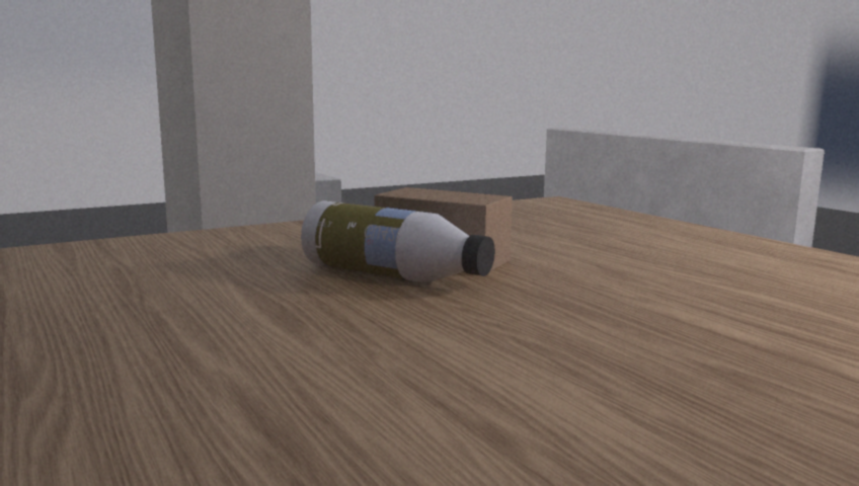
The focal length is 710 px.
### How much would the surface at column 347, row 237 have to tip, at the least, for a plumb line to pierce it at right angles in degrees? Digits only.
77

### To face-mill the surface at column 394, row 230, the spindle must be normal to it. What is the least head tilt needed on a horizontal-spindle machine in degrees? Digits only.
36

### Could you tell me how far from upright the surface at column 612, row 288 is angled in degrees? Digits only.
90

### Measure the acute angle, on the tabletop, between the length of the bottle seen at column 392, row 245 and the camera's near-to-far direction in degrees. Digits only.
59

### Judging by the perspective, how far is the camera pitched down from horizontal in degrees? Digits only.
13

